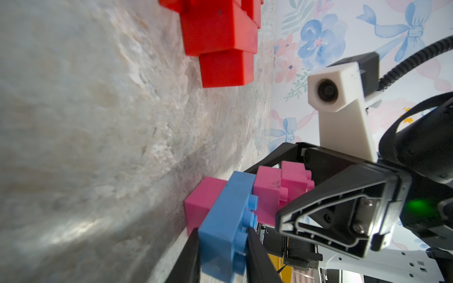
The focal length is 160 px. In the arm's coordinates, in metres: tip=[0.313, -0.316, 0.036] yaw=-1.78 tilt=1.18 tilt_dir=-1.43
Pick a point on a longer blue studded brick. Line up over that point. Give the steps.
Longer blue studded brick: pixel (222, 234)
Going straight down, the gripper lands at: (192, 224)
Offset right in the picture: about -0.015 m, ignoring height (the point only appears right of the landing spot because of the viewpoint)
Offset up in the picture: about 0.011 m, ignoring height (the point only appears below the landing spot because of the viewpoint)
Picture right, in the arm's axes = (cos(yaw), sin(yaw)) = (cos(-1.78), sin(-1.78)) = (-0.208, -0.978)
Picture up, in the arm's axes = (-sin(yaw), cos(yaw)) = (0.978, -0.208)
Move = offset right * picture right + offset up * picture up = -0.015 * (-0.208, -0.978) + 0.011 * (0.978, -0.208) = (0.014, 0.012) m
New position = tip + move = (0.313, -0.316) + (0.014, 0.012) = (0.327, -0.304) m
Distance to move = sqrt(0.014^2 + 0.012^2) = 0.018 m
Already lined up (within 0.02 m)? 0.018 < 0.02, so yes
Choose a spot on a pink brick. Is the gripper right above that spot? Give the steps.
Pink brick: pixel (199, 202)
Going straight down, the gripper lands at: (192, 224)
Offset right in the picture: about 0.000 m
Offset up in the picture: about 0.014 m
Picture right, in the arm's axes = (cos(yaw), sin(yaw)) = (cos(-1.78), sin(-1.78)) = (-0.208, -0.978)
Picture up, in the arm's axes = (-sin(yaw), cos(yaw)) = (0.978, -0.208)
Move = offset right * picture right + offset up * picture up = 0.000 * (-0.208, -0.978) + 0.014 * (0.978, -0.208) = (0.014, -0.003) m
New position = tip + move = (0.313, -0.316) + (0.014, -0.003) = (0.327, -0.319) m
Distance to move = sqrt(0.014^2 + (-0.003)^2) = 0.014 m
Lined up (within 0.02 m)? 0.014 < 0.02, so yes
